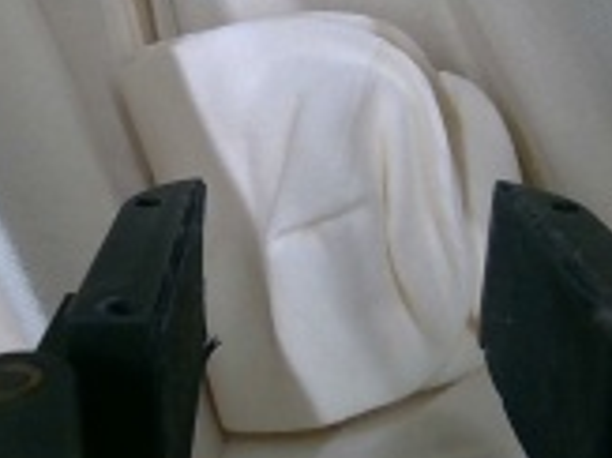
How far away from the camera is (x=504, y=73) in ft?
0.609

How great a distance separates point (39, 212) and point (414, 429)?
0.251 ft

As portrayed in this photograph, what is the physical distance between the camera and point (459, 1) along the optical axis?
0.658ft

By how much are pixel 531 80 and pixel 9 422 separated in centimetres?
13.5

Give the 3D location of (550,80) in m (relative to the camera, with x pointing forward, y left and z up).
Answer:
(0.160, -0.047, 0.029)

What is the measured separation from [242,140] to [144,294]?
0.096 m

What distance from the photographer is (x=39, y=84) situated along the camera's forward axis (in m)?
0.158

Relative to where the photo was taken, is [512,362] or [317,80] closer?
[512,362]

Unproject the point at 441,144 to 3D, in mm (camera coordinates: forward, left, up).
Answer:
(166, -27, 17)

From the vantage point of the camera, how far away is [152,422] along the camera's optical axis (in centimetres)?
7.4

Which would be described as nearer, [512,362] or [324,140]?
[512,362]

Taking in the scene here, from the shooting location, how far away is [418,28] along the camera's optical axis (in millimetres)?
205

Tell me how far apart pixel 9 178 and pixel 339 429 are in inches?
3.17

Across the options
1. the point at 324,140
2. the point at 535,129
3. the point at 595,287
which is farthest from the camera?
the point at 535,129

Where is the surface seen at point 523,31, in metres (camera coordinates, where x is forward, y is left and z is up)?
(0.163, -0.043, 0.039)

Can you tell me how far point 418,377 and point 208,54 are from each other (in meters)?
0.078

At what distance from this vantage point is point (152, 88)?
178mm

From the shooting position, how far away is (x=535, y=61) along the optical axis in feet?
0.539

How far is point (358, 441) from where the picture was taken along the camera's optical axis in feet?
0.503

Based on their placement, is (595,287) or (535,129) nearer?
(595,287)

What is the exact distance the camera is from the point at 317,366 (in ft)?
0.527

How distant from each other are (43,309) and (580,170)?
0.357ft

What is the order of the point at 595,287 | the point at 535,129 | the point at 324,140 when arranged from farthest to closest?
the point at 535,129 → the point at 324,140 → the point at 595,287
